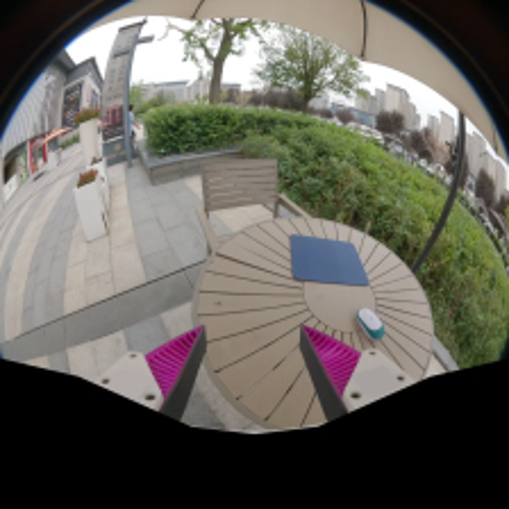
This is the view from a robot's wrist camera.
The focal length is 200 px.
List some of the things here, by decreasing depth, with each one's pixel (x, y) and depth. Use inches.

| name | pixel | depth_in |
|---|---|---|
| white planter | [101, 169] | 74.1 |
| white planter | [94, 214] | 58.5 |
| brown wooden chair | [237, 182] | 43.2 |
| blue mouse pad | [314, 260] | 24.2 |
| teal and white mouse | [371, 326] | 16.3 |

